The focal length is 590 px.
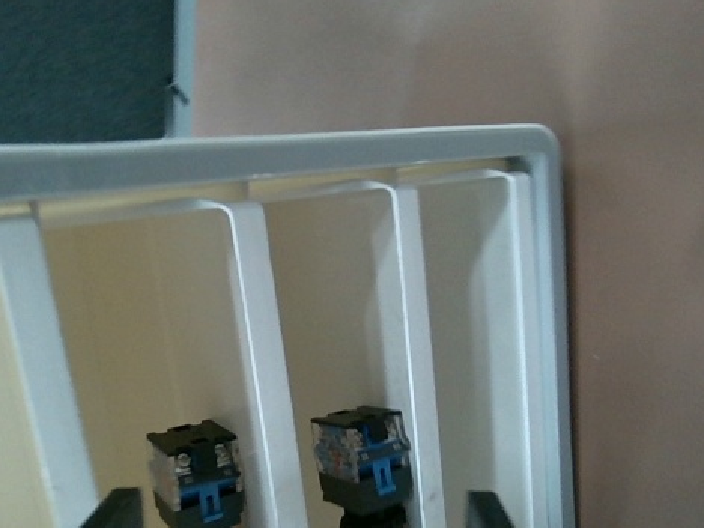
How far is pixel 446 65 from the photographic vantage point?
1.080ft

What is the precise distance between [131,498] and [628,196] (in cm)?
22.2

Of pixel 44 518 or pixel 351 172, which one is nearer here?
pixel 44 518

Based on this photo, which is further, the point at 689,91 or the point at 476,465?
the point at 476,465

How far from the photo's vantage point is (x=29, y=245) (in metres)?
0.152

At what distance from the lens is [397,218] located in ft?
0.737

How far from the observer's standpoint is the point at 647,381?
0.250 m

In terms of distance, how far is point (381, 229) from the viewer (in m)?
0.231

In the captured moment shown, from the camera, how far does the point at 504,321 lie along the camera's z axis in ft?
0.912

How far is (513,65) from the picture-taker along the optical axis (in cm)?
29.3

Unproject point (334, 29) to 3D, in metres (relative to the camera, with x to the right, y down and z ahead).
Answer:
(-0.012, -0.160, 0.409)

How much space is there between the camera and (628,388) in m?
0.258

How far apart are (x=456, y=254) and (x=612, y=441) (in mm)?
113

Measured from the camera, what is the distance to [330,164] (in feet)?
0.643

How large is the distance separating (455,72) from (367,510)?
22.9 centimetres

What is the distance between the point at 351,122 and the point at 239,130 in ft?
0.580

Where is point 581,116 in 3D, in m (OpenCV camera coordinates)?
(0.102, -0.065, 0.266)

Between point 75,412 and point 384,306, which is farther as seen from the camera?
point 384,306

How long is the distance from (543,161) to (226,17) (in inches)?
15.20

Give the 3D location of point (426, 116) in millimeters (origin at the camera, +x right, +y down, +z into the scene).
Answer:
(43, -85, 345)

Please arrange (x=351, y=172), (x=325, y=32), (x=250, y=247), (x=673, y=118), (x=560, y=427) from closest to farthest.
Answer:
(x=250, y=247)
(x=351, y=172)
(x=673, y=118)
(x=560, y=427)
(x=325, y=32)

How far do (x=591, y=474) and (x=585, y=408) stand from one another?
0.033m

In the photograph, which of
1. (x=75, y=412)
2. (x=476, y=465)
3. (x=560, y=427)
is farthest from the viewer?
(x=476, y=465)
